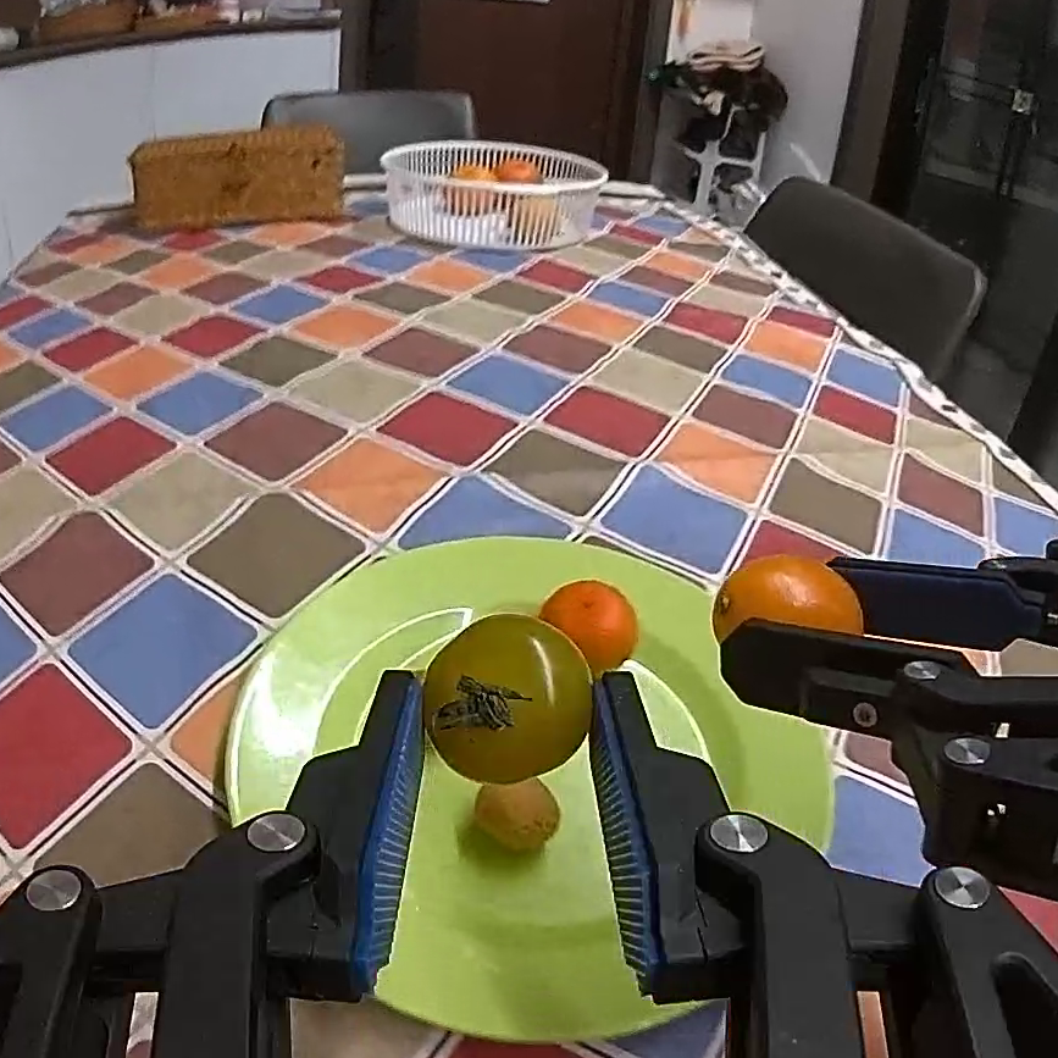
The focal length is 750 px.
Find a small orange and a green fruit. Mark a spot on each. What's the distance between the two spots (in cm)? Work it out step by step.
Small orange: pixel (591, 611), depth ≈ 28.9 cm
Green fruit: pixel (510, 694), depth ≈ 11.8 cm
Difference in the image plane ≈ 3.4 cm
Depth difference = 28.9 − 11.8 = 17.1 cm
Straight-line distance = √(difference in the image plane² + depth difference²) = √(3.4² + 17.1²) = 17.4 cm
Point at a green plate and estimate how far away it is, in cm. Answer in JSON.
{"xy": [503, 947], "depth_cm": 20.1}
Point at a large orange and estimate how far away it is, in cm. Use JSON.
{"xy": [795, 590], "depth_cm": 15.4}
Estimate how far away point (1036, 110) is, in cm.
114.9
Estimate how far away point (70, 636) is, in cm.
29.5
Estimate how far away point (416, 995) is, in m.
0.179
